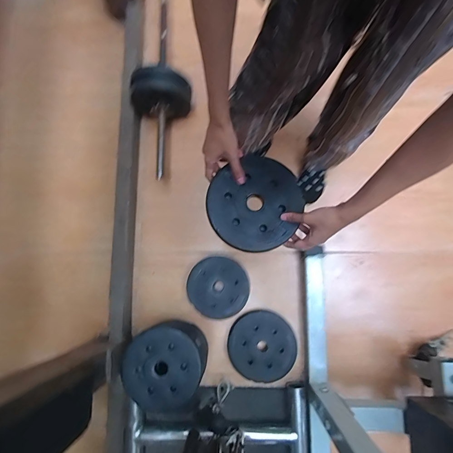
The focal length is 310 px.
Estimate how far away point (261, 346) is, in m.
0.88
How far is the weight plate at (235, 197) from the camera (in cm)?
55.7
